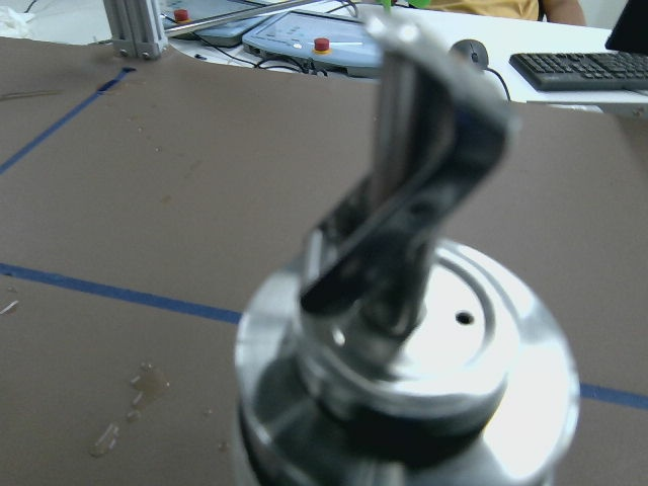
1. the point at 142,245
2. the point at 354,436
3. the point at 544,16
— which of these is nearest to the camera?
the point at 354,436

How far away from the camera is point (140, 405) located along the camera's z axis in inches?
10.73

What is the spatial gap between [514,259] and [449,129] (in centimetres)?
31.0

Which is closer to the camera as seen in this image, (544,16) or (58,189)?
(58,189)

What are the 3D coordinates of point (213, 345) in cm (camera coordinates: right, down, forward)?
(-7.3, 6.8, 30.5)

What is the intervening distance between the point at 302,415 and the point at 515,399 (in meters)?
0.059

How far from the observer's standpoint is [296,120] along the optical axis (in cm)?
52.6

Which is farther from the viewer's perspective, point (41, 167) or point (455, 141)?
point (41, 167)

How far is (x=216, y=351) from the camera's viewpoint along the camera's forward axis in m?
0.302

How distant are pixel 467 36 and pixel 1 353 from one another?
1.024 meters

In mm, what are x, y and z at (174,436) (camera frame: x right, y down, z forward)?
(-84, 109, 260)

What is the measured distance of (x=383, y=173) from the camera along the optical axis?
0.361 feet

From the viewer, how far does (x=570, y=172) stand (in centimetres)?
47.1

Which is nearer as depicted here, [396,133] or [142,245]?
[396,133]

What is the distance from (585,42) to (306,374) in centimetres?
116.3

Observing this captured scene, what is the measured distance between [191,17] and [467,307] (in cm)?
98.7

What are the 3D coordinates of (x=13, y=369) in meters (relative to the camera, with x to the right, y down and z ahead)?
(-0.191, 0.078, 0.286)

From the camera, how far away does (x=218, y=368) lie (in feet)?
0.961

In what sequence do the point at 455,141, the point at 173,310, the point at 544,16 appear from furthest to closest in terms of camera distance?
the point at 544,16 > the point at 173,310 > the point at 455,141

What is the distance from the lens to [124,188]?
1.391 ft

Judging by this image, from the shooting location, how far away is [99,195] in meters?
0.415

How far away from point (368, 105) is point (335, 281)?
47.3 centimetres

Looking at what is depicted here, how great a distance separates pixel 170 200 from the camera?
0.413 m
